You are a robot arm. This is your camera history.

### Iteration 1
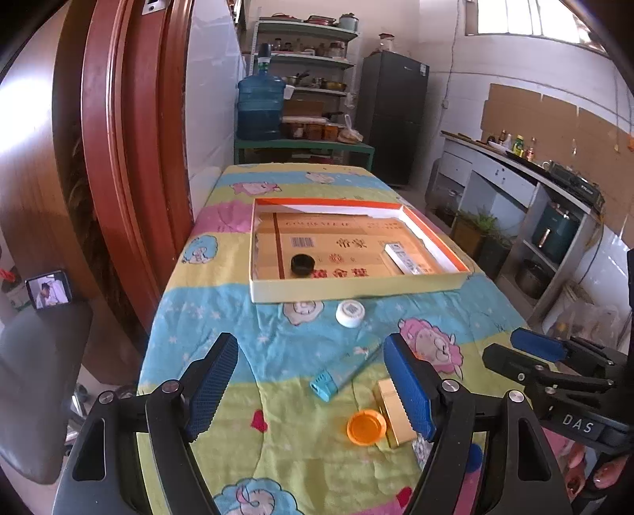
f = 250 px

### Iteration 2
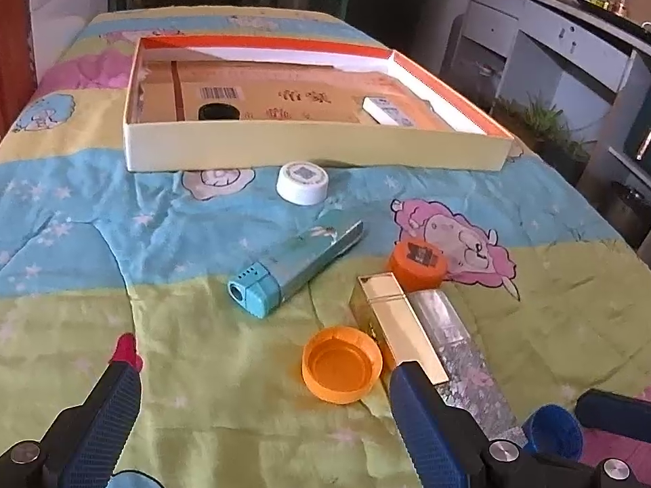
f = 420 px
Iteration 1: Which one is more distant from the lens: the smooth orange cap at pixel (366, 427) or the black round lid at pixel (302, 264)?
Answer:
The black round lid.
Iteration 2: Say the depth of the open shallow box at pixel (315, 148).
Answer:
26.5 cm.
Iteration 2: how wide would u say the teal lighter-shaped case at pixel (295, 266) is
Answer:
2.2 cm.
